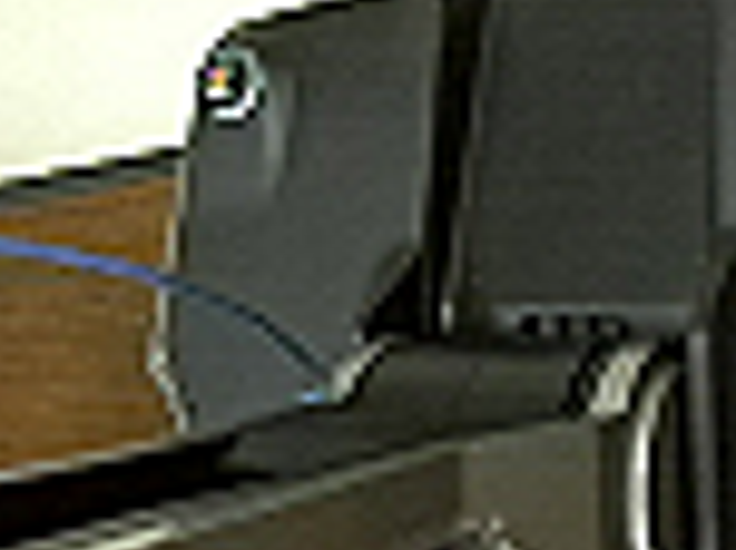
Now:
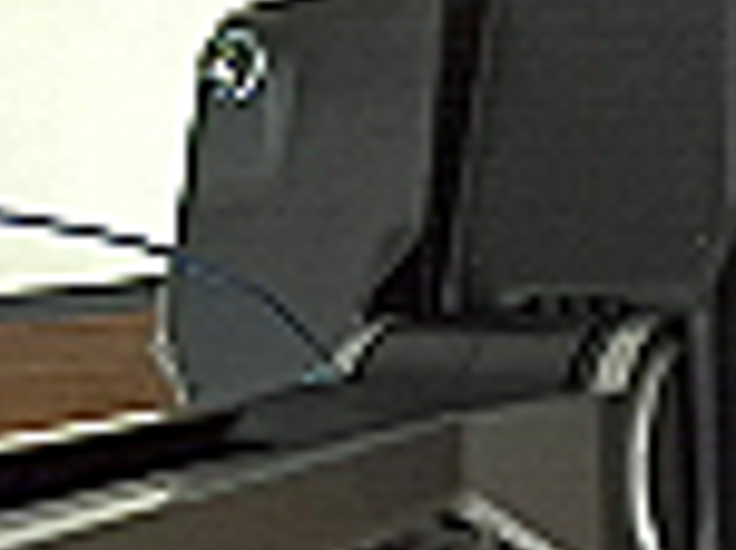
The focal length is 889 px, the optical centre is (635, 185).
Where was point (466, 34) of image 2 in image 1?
[465, 52]
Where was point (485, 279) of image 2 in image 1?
[485, 297]
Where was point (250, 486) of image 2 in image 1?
[244, 521]
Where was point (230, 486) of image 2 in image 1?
[224, 521]
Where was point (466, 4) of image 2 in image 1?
[465, 22]
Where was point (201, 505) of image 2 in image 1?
[196, 547]
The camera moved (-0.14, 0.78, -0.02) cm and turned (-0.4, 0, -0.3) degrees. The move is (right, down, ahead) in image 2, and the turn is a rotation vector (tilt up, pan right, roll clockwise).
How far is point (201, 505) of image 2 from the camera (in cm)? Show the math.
Same point in image 1: (196, 547)
Lens distortion: small
Corrected for the turn = (196, 547) rotated by (0.4, 0, 0.3) degrees = (195, 537)
Parallax in y = 537 - 505 = 32 px
Pixels from centre = 537 - 185 = 352 px
Depth = (focal length × move down - pixels from centre × move ahead) / parallax = (889 × 0.78 - 352 × (-0.02)) / 32 = (693.42 - (-7.04)) / 32 = 700.46 / 32 = 21.9 cm
